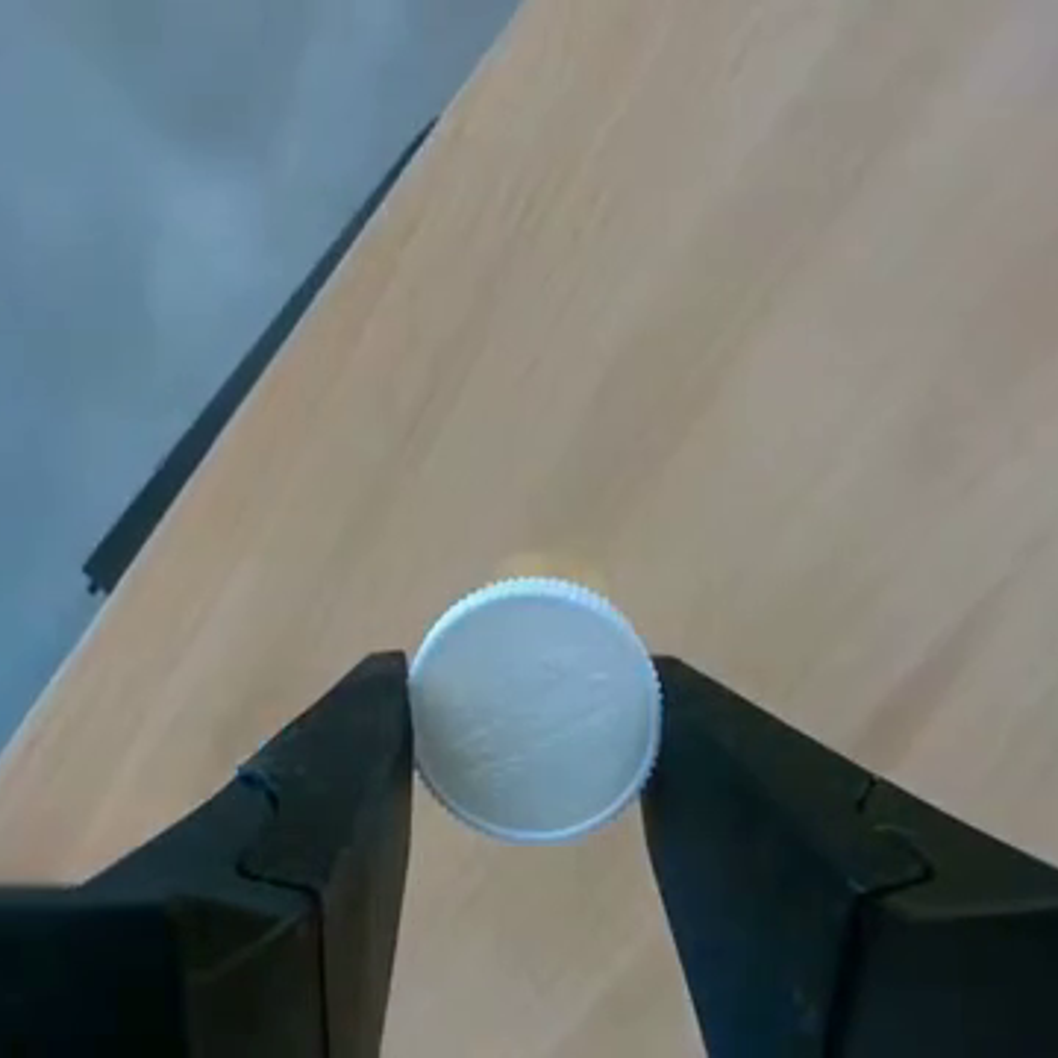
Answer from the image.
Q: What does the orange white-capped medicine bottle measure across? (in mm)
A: 26 mm
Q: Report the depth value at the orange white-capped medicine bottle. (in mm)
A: 97 mm
